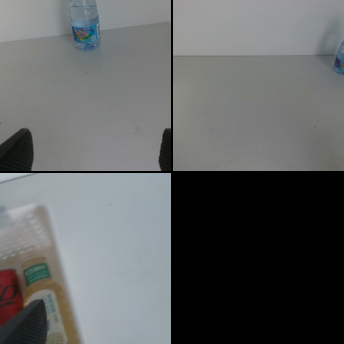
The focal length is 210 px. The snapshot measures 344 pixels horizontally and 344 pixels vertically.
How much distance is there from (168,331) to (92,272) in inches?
6.86

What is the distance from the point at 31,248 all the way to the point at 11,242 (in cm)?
4.4

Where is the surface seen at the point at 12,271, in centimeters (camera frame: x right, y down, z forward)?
(-12.1, 2.2, 37.1)

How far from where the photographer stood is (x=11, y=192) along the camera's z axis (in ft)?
1.600

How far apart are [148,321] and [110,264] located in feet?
0.411

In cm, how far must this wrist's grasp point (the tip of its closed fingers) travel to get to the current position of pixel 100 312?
28.5

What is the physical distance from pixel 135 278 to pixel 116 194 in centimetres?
19.2

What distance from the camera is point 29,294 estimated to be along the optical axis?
32.5 centimetres

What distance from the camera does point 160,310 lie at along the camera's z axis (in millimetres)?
384

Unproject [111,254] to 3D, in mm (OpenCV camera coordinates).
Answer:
(53, -7, 427)

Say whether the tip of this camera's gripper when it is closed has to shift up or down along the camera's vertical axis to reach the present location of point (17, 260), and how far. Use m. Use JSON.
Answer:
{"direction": "up", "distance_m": 0.028}

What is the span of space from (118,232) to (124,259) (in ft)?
0.201

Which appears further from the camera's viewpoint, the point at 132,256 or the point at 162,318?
the point at 132,256

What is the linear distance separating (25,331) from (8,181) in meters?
0.472

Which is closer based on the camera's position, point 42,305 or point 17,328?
point 17,328

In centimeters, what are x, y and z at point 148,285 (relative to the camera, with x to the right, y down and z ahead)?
(11.9, 5.2, 40.0)

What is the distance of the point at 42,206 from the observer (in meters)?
0.312

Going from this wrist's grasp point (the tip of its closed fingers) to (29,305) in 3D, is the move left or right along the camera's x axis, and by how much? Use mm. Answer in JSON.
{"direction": "left", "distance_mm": 43}

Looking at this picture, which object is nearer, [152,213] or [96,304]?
[96,304]

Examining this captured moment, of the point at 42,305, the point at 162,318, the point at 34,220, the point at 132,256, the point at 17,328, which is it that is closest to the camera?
the point at 17,328

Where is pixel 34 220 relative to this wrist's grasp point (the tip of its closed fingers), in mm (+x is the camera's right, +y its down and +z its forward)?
(-91, -88, 213)

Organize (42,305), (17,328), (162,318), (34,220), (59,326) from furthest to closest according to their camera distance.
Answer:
(162,318), (34,220), (59,326), (42,305), (17,328)

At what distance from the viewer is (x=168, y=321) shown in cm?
37.7

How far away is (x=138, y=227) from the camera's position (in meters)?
0.440

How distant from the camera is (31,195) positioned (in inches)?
19.04

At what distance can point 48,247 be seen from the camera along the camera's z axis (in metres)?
0.423

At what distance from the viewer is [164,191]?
460 millimetres
